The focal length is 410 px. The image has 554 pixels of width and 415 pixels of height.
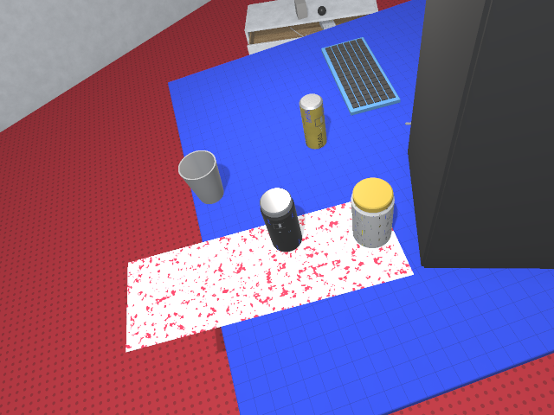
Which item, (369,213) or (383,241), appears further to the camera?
(383,241)

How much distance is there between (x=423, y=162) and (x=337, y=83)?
1.582 ft

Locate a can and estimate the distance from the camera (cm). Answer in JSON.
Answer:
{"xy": [313, 121], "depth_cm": 92.0}

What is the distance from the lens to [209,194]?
0.92m

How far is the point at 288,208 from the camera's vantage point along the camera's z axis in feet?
2.42

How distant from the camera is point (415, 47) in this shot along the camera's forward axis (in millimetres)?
1160

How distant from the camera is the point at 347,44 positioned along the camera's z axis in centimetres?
119.5

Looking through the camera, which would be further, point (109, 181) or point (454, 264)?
point (109, 181)

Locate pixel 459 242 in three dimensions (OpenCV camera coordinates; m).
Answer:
(0.309, 0.059, 0.687)

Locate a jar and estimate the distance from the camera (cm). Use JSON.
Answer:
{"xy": [280, 219], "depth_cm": 74.3}

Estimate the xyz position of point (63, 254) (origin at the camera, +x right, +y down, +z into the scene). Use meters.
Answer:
(-1.032, 0.228, 1.960)

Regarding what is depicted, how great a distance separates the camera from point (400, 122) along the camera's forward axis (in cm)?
100.2

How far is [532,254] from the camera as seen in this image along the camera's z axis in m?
0.70

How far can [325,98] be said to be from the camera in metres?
1.10

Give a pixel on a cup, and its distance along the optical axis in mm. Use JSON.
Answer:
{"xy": [199, 168], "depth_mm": 945}

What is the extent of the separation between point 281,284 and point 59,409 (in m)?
1.26

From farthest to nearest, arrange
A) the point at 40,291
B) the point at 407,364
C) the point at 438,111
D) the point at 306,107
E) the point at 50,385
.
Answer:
the point at 40,291 → the point at 50,385 → the point at 306,107 → the point at 407,364 → the point at 438,111

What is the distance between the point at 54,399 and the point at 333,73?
1.56m

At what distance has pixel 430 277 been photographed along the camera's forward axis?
76.0cm

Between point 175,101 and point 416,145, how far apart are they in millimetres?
738
